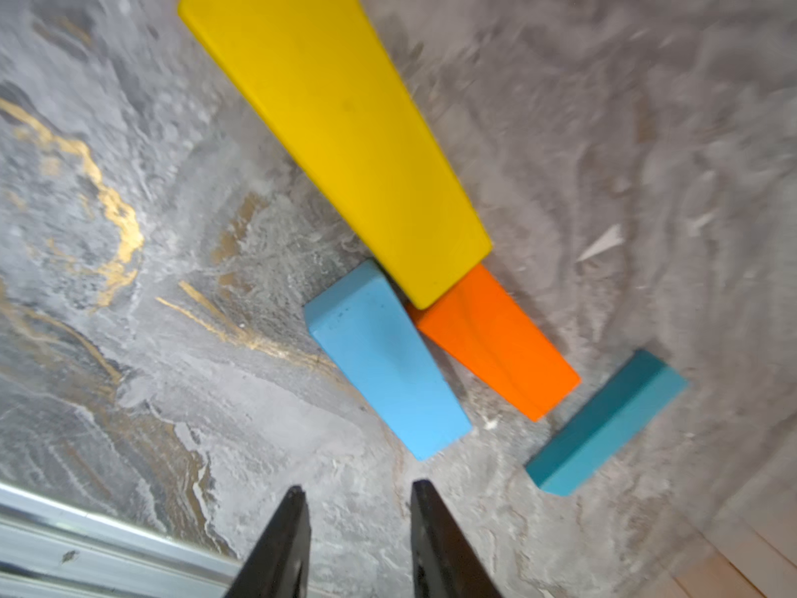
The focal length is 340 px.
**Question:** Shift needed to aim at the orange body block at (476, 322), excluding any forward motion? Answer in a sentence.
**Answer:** To aim the arm at the orange body block at (476, 322), jog it 4.1 cm to the right and 3.0 cm up.

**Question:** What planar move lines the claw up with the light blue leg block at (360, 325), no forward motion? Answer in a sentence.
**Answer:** Aligning the claw with the light blue leg block at (360, 325) in the tool frame takes 0.0 cm to the right and 3.6 cm up.

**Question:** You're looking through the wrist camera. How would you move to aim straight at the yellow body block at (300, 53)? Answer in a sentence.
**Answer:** Depth aside, aligning with the yellow body block at (300, 53) needs a move of 1.2 cm to the left and 10.0 cm up.

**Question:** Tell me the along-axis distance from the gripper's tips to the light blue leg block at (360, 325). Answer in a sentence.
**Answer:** In the gripper's forward direction, the gap from the tips to the light blue leg block at (360, 325) measures 2.8 cm.

